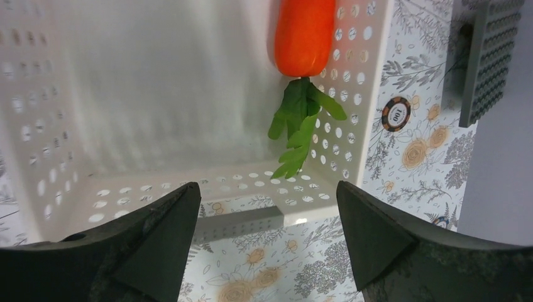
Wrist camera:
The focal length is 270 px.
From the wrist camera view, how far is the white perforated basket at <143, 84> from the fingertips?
about 13.0 centimeters
